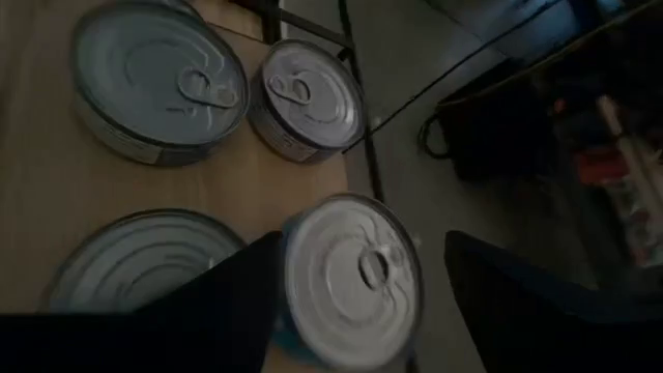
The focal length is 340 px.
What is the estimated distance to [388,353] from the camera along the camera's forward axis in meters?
0.16

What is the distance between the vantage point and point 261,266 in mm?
82

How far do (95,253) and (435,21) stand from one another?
127.34 inches

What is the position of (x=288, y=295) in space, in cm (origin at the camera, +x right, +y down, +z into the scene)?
(-1.9, 4.5, 14.1)

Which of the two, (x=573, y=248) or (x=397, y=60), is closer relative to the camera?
(x=397, y=60)

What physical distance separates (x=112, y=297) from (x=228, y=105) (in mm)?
110

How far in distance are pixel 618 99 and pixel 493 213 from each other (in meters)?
1.05

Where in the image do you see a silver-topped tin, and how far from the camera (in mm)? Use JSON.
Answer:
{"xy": [352, 271], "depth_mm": 165}

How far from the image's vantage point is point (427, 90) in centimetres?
234.1

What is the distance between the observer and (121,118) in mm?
153

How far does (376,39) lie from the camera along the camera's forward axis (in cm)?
220.1

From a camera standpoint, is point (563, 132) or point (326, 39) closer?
point (326, 39)

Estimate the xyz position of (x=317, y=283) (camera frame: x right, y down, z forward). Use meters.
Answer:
(-0.007, 0.043, 0.153)

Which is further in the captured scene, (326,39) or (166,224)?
(326,39)

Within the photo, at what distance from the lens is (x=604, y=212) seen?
7.582ft

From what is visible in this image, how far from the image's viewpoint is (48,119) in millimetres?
160

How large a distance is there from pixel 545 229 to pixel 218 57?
2966 mm

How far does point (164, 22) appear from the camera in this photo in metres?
0.18
